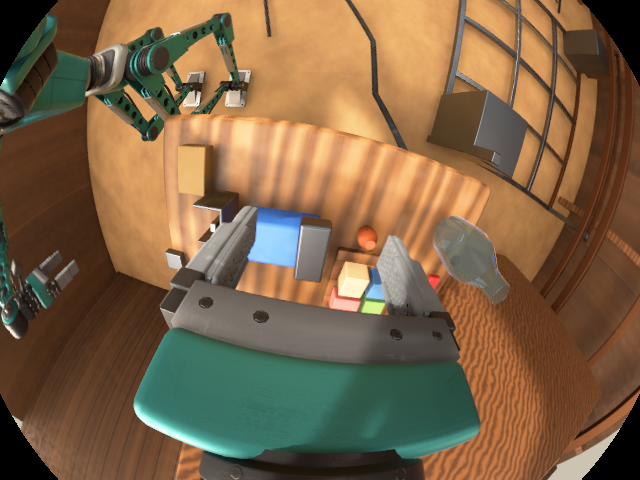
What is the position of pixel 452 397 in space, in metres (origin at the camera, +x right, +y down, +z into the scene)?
(0.038, 0.046, 0.042)

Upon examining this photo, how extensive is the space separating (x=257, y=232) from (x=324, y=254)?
0.112 metres

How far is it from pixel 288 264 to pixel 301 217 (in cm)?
8.3

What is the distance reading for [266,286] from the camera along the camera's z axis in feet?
1.586

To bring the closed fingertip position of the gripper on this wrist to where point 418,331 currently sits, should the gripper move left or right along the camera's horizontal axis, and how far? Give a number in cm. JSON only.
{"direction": "right", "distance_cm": 3.3}

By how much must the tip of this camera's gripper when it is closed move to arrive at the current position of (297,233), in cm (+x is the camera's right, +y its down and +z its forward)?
(-3.6, -0.8, 17.6)

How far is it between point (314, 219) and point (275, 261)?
101 millimetres

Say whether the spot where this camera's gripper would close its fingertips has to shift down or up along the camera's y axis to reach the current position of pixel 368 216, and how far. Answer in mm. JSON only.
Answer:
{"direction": "up", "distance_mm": 42}

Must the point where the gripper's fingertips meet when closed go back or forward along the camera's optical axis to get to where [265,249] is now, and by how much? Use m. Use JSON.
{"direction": "forward", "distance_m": 0.193}

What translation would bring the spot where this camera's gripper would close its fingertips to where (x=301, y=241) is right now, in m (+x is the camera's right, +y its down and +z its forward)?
(-0.029, 0.004, 0.169)

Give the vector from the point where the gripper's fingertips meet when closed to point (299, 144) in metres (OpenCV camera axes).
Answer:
(-0.034, -0.154, 0.171)

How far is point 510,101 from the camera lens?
2.360 ft

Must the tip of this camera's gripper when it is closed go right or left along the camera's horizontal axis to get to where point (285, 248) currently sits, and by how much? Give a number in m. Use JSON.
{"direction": "left", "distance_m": 0.057}

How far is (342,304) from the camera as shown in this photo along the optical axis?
1.377 feet

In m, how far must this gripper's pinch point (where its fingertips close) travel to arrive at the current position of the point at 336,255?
0.270

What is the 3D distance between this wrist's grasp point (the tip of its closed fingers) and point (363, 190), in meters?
0.240

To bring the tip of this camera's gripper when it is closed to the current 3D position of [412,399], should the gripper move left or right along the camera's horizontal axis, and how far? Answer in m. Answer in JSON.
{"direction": "right", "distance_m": 0.023}

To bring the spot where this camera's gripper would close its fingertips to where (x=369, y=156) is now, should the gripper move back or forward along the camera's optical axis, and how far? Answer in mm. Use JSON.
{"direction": "forward", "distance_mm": 179}

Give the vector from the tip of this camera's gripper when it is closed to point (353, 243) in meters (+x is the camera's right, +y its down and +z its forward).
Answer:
(0.065, 0.009, 0.267)

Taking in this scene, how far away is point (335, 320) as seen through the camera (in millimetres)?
63
